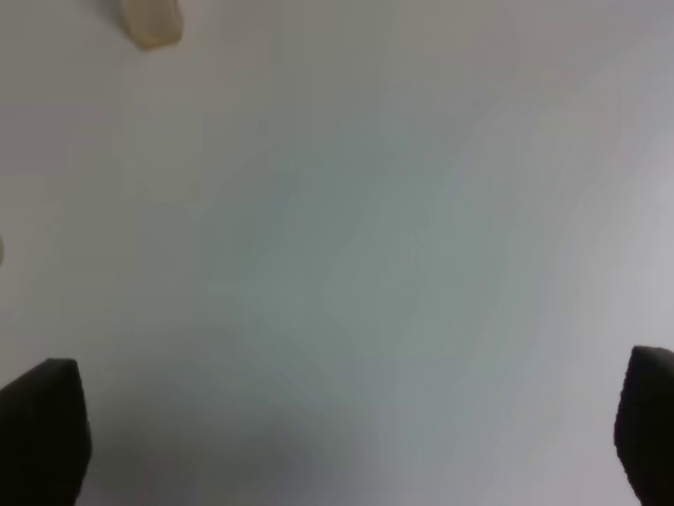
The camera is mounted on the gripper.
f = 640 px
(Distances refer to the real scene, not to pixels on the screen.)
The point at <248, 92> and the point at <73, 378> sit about 14.9 in from each other.
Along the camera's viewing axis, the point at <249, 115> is 17.9 in out.
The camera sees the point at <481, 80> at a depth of 18.4 in.
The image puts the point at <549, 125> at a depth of 17.2 in.
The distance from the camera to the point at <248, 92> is 18.5 in.
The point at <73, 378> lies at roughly 4.6 in from the camera.
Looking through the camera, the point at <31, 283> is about 15.3 in away.
